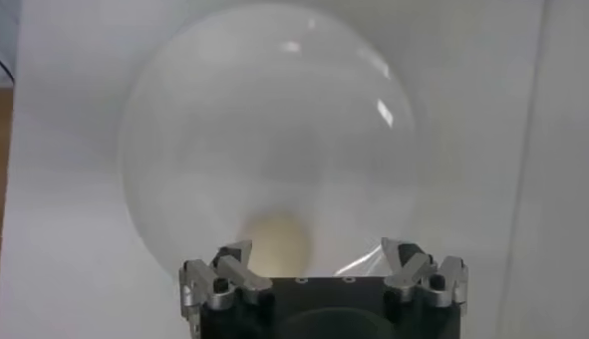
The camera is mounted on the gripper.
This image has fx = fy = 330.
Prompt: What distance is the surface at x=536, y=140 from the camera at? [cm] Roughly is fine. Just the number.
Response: 44

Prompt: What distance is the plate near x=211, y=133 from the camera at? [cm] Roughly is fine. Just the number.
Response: 34

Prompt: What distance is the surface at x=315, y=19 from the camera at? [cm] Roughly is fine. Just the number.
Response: 34

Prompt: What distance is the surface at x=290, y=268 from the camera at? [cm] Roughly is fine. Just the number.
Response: 36

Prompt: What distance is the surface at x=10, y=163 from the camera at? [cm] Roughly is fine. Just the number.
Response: 30

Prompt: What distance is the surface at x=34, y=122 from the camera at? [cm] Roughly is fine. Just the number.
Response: 30

